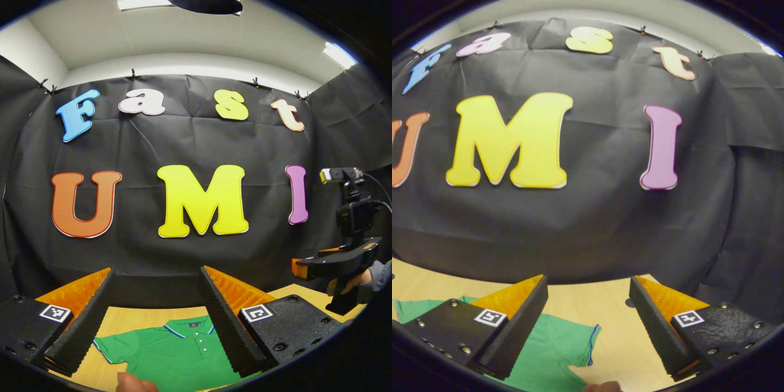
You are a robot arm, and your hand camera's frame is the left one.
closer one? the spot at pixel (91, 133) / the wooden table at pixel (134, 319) wooden table at pixel (134, 319)
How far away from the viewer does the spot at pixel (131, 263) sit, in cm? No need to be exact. 53
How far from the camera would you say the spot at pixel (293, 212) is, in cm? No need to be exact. 64
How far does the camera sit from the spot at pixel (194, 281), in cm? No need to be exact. 55
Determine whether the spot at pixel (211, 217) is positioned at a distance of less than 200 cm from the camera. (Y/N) Y.
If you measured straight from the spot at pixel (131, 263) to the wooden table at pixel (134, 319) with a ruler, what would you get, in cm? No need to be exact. 23
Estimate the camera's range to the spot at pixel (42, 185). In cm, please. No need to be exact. 52
